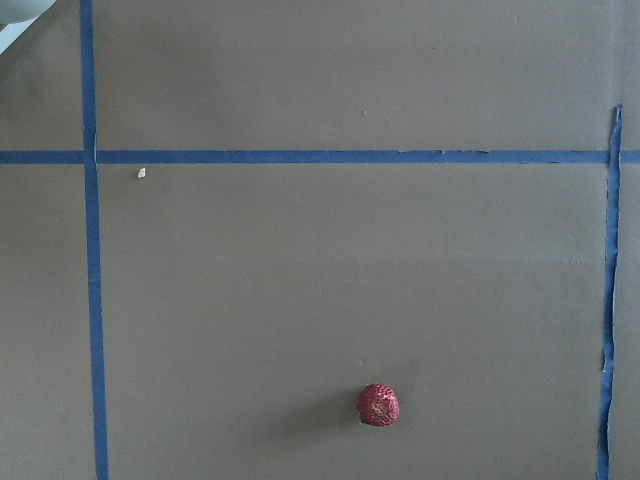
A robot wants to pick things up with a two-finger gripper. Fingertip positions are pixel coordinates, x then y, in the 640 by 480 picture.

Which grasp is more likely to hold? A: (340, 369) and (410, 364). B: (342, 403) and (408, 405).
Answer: B

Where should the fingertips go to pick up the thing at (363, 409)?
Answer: [[342, 410], [406, 388]]

